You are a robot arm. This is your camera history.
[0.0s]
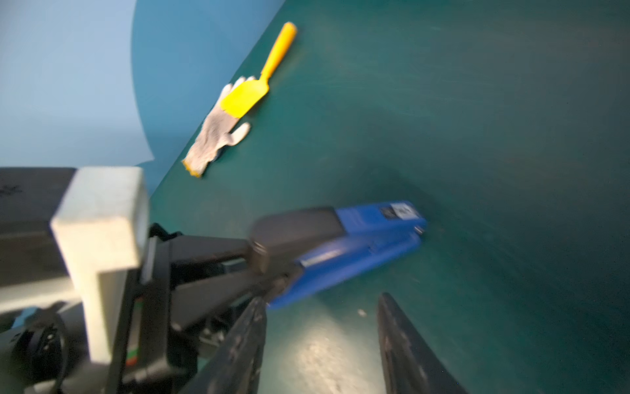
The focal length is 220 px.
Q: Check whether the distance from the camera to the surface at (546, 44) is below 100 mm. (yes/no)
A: No.
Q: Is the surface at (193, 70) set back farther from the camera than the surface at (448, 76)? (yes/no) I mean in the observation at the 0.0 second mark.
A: Yes.
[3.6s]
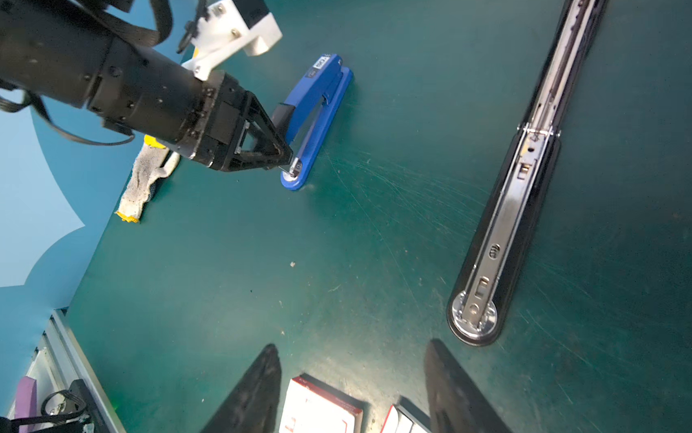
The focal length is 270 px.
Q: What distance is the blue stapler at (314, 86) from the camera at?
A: 284 mm.
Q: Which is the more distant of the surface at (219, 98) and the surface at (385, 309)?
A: The surface at (385, 309).
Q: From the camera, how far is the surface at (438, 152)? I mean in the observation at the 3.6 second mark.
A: 246 mm.
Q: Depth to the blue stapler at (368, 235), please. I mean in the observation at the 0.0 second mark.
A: 159 mm.
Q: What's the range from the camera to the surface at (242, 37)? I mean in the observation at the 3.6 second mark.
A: 205 mm.
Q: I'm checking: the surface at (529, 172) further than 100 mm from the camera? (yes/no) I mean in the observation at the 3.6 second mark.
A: Yes.
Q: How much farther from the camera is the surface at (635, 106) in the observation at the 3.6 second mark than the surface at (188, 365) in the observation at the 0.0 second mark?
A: 73 mm.
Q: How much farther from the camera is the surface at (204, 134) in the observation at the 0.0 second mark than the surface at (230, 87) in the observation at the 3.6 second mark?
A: 267 mm.
